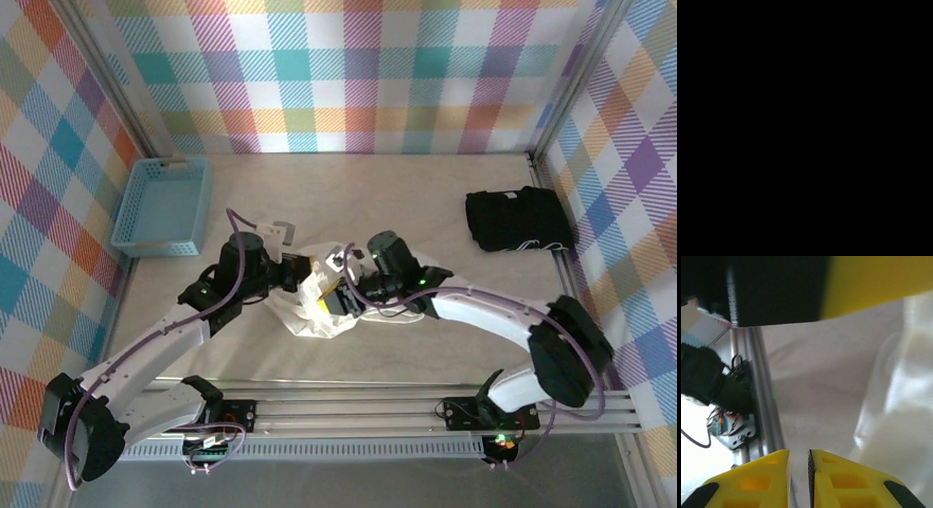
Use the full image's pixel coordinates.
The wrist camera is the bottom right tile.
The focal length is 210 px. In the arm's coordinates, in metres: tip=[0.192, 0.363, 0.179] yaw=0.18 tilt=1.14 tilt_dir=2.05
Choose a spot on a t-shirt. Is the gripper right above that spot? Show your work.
T-shirt: at (914, 392)
Where the gripper would land: (887, 492)
Offset right in the image ≈ 0.055 m
Offset up in the image ≈ 0.098 m
Image right, in the arm's axes = (cos(yaw), sin(yaw)) = (cos(0.18), sin(0.18)) = (0.984, 0.179)
Image up, in the arm's axes = (-sin(yaw), cos(yaw)) = (-0.179, 0.984)
Move = offset right × image right + offset up × image up = 0.055 × (0.984, 0.179) + 0.098 × (-0.179, 0.984) = (0.037, 0.106) m
Goal = tip + move = (0.192, 0.363) + (0.037, 0.106) = (0.229, 0.469) m
Length of the move = √(0.037² + 0.106²) = 0.112 m
Lined up (within 0.02 m)? 0.112 ≥ 0.02, so no
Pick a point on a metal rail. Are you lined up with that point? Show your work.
Metal rail: at (769, 414)
Where the gripper would land: (887, 492)
Offset right in the image ≈ -0.168 m
Offset up in the image ≈ 0.133 m
Image right, in the arm's axes = (cos(yaw), sin(yaw)) = (cos(0.18), sin(0.18)) = (0.984, 0.179)
Image up, in the arm's axes = (-sin(yaw), cos(yaw)) = (-0.179, 0.984)
Move = offset right × image right + offset up × image up = -0.168 × (0.984, 0.179) + 0.133 × (-0.179, 0.984) = (-0.189, 0.101) m
Goal = tip + move = (0.192, 0.363) + (-0.189, 0.101) = (0.003, 0.464) m
Length of the move = √((-0.189)² + 0.101²) = 0.214 m
Lined up (within 0.02 m)? 0.214 ≥ 0.02, so no
